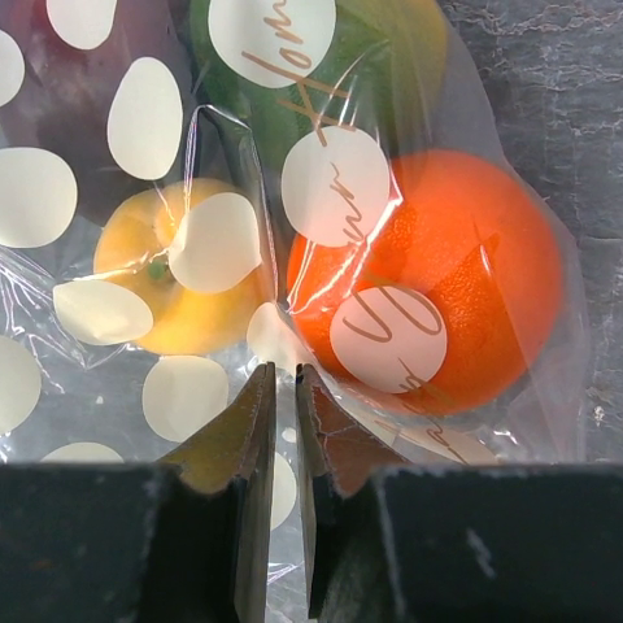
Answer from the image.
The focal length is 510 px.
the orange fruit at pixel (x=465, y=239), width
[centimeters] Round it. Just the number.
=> 7
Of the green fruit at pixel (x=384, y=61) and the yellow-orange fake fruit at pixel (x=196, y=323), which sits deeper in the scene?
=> yellow-orange fake fruit
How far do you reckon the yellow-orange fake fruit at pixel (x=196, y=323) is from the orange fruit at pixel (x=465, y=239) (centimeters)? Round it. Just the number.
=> 8
